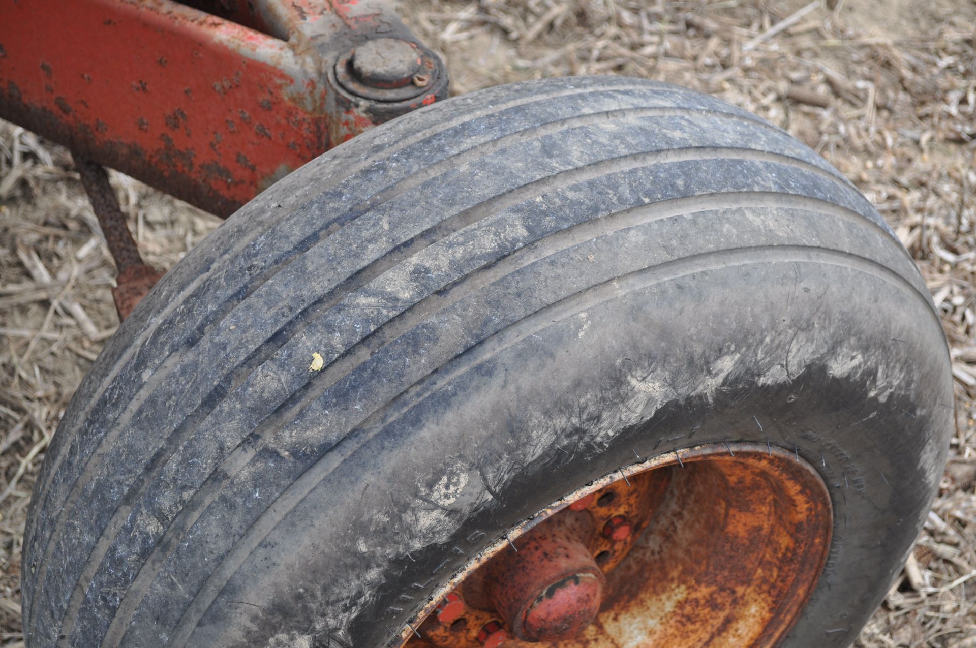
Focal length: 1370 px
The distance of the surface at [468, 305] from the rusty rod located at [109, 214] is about 22.6 inches.
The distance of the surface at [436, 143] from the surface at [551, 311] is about 6.2 inches.
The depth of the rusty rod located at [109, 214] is 51.2 inches.
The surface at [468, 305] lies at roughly 33.7 inches from the camera.
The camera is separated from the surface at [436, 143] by 36.8 inches.
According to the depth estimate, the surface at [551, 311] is 33.8 inches from the camera.
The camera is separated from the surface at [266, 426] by 33.3 inches.
